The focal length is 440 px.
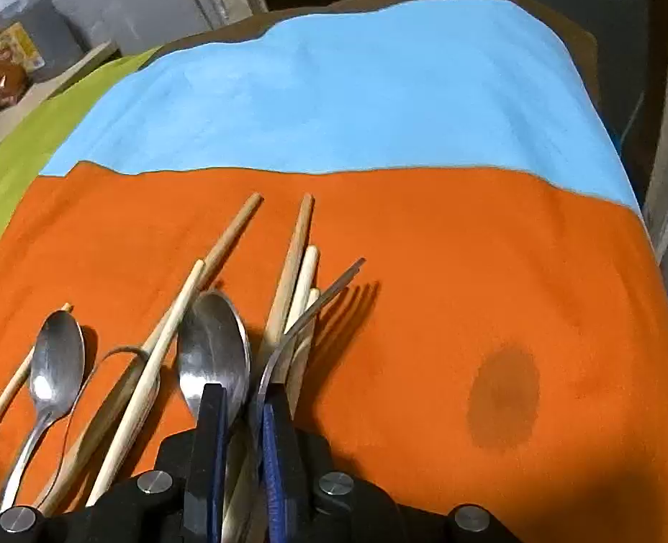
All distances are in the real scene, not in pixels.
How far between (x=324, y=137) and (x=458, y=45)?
105 millimetres

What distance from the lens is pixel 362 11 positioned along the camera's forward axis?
29.5 centimetres

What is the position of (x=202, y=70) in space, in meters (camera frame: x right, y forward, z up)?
(-0.089, 0.287, 0.147)

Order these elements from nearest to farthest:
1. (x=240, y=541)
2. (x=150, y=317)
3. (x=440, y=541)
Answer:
(x=440, y=541) → (x=240, y=541) → (x=150, y=317)

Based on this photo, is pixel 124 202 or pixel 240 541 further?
pixel 124 202

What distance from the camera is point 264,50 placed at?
0.923ft

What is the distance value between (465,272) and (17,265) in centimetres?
23.4

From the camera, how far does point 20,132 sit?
0.354 m

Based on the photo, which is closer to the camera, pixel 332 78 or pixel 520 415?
pixel 520 415

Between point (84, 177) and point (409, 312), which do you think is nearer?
point (409, 312)

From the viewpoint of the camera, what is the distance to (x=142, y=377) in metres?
0.139

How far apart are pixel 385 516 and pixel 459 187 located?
126 millimetres

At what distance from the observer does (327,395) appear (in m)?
0.132

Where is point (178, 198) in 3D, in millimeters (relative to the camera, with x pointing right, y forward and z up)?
(-76, 209, 37)

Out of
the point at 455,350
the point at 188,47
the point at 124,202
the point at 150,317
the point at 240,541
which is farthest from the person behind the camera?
the point at 188,47

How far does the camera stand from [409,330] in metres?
0.138

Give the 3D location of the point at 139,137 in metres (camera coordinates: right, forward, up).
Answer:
(-0.121, 0.254, 0.088)

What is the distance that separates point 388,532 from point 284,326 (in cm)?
8.8

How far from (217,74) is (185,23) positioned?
0.432 meters

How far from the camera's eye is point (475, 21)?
0.240m

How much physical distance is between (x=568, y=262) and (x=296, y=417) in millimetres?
102

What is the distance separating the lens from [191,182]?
21.5 centimetres

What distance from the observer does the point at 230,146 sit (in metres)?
0.224
